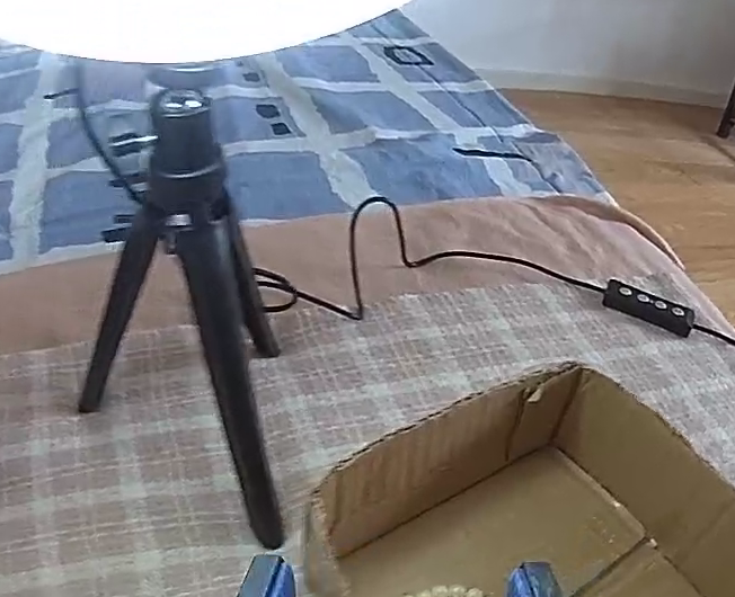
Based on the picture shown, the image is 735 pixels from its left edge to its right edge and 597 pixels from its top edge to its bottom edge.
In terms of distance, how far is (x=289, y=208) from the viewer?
0.565 metres

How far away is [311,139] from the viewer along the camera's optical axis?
0.686 metres

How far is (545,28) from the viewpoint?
169.4 centimetres

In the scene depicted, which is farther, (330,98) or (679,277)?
(330,98)

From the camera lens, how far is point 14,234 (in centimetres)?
51.3

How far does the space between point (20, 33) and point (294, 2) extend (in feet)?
0.288

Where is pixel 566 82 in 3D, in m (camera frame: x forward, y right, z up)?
(1.814, 0.539, 0.611)

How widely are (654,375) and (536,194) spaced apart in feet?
0.839

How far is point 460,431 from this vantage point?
1.017 ft

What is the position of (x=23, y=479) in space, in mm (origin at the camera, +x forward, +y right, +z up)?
(320, -180, -88)

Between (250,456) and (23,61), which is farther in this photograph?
(23,61)

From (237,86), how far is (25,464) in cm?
57.0

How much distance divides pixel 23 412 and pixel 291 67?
61.2 centimetres

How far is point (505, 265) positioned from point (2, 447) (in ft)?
1.181

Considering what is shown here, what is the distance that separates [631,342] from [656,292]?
7.4 cm

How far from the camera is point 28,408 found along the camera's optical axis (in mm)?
357

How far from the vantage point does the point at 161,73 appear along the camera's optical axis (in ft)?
0.745

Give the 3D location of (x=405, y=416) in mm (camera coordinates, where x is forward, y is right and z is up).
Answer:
(380, 21, -65)

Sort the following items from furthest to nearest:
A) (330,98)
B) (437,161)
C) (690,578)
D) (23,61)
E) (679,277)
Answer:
(23,61)
(330,98)
(437,161)
(679,277)
(690,578)

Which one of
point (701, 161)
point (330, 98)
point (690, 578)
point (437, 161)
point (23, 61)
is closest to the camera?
point (690, 578)

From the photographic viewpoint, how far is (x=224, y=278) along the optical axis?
0.278 m

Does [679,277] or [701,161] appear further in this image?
[701,161]

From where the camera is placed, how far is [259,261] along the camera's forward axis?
479mm
